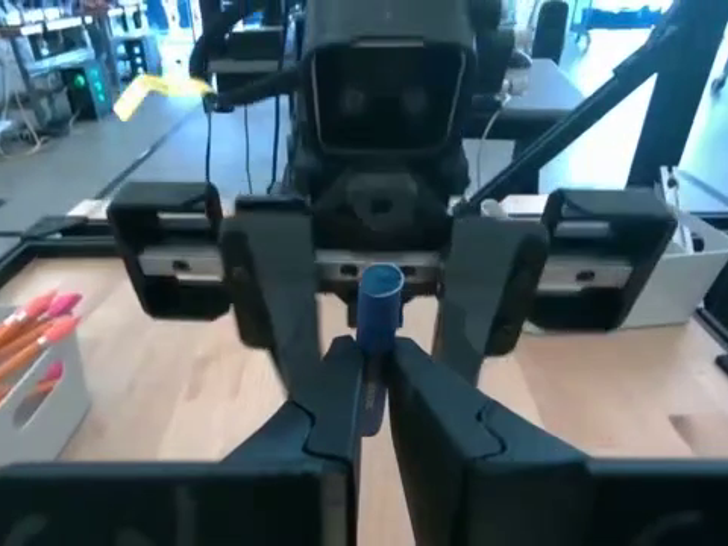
<question>How far away does the spot at (469, 241) sit from the point where this was shot?</question>
<answer>15.2 centimetres.</answer>
<question>How far away from the viewer does the spot at (342, 278) sit?</question>
<answer>17.1 centimetres.</answer>
<question>depth from camera for the spot at (276, 260)</question>
<answer>14.8 centimetres.</answer>
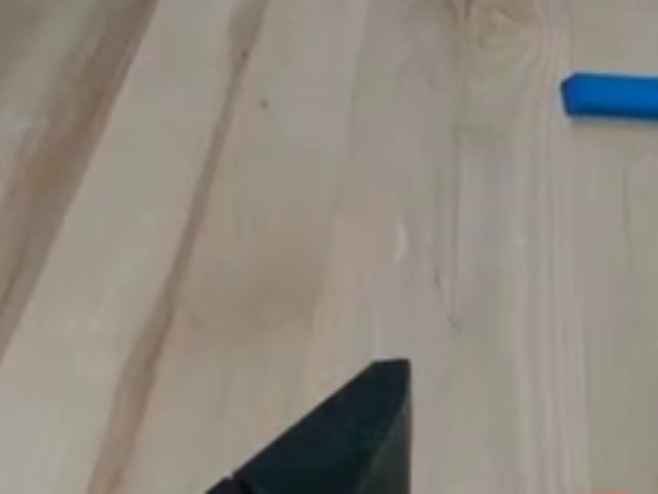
<question>How far away does the spot at (221, 448) sit from the point where this was shot?</question>
<answer>29.3 centimetres.</answer>
<question>How far away from the viewer does the spot at (609, 177) sit?</question>
<answer>37.3 centimetres.</answer>
<question>depth from camera for the spot at (556, 198)</question>
<answer>36.5 centimetres.</answer>
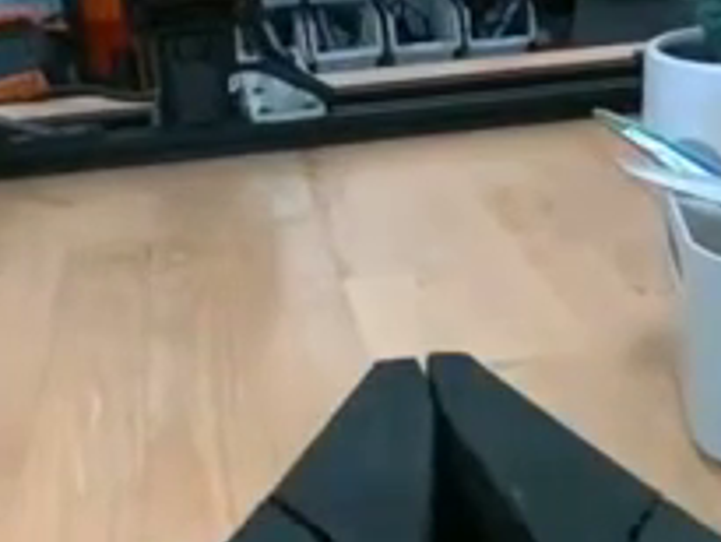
<question>How far away does the spot at (258, 212) sit from the point where this was shot?</question>
<answer>64.8 centimetres.</answer>
<question>How far away from the viewer does the spot at (462, 255) sit?</question>
<answer>58.1 centimetres.</answer>
<question>depth from camera for the spot at (163, 163)</question>
<answer>73.7 centimetres.</answer>
